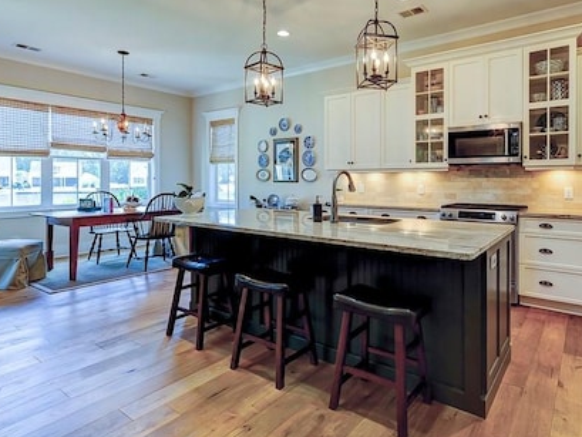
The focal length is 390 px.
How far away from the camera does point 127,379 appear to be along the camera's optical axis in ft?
8.46

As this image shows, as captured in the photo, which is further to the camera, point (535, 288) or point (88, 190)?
point (88, 190)

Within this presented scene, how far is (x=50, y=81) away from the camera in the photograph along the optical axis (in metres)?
6.03

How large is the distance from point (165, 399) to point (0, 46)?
17.0ft

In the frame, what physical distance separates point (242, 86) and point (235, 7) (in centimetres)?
292

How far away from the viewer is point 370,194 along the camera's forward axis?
16.3 ft

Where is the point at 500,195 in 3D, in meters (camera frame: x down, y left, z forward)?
(-0.24, -2.25, 3.86)

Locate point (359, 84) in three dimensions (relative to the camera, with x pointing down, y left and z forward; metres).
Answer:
(-0.89, -0.46, 2.46)

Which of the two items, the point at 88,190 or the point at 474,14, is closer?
the point at 474,14

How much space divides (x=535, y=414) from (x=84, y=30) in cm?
539

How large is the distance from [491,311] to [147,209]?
4609 mm

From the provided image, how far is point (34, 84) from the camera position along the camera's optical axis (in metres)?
5.89

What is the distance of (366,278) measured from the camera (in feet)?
7.72

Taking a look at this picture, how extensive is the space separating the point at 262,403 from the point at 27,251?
12.5 feet

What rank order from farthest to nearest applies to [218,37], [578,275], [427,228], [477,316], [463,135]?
[218,37]
[463,135]
[578,275]
[427,228]
[477,316]

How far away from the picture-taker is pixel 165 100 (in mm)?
7304

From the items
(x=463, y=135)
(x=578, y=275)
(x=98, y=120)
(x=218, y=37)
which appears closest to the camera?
(x=578, y=275)

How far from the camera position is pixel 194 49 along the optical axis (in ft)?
16.4

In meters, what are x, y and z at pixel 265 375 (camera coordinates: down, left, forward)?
(0.96, 0.13, 2.53)

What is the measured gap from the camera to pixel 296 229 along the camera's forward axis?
7.72ft

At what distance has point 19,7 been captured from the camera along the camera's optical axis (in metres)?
4.00

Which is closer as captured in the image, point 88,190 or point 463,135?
point 463,135

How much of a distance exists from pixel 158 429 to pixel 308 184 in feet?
13.3
